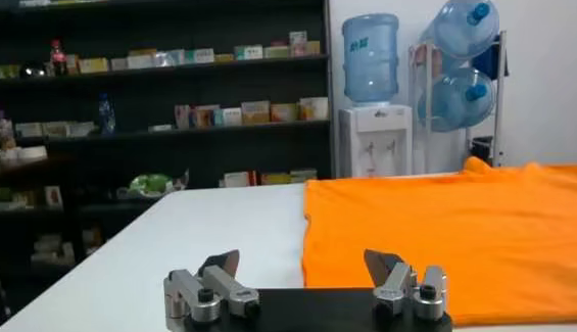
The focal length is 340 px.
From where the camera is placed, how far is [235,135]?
75.85 inches

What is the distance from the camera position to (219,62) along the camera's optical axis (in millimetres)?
1690

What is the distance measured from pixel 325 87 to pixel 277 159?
489 millimetres

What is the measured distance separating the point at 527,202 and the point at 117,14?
6.309ft

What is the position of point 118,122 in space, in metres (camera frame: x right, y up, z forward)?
(-0.971, 0.250, 1.926)

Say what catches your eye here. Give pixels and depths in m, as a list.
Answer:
- T-shirt [470,242]: 0.380 m

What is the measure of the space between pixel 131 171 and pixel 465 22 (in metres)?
1.879

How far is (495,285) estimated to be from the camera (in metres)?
0.293

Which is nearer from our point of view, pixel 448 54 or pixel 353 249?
pixel 353 249

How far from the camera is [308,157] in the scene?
1.949 m

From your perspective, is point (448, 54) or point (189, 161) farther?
point (189, 161)

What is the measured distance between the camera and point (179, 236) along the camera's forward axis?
46.7cm

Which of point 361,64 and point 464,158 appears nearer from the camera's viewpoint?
point 361,64

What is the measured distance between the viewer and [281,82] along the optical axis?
1.877 meters

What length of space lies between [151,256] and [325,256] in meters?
0.214

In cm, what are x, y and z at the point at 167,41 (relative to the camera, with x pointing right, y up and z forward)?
(-65.3, 67.2, 183.4)

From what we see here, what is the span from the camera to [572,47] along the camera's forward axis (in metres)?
1.869

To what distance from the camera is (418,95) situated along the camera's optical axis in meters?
1.801
